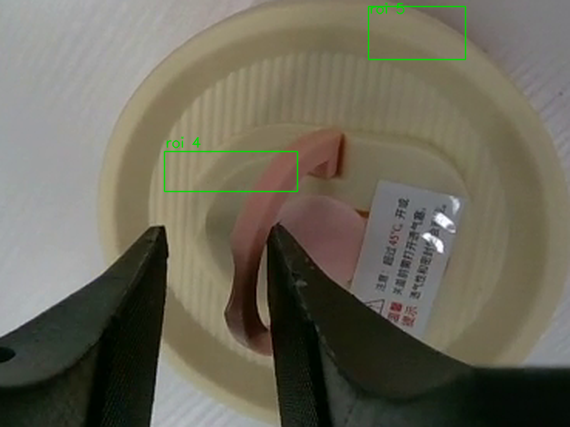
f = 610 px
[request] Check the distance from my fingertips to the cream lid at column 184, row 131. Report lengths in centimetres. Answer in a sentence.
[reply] It measures 3.9cm.
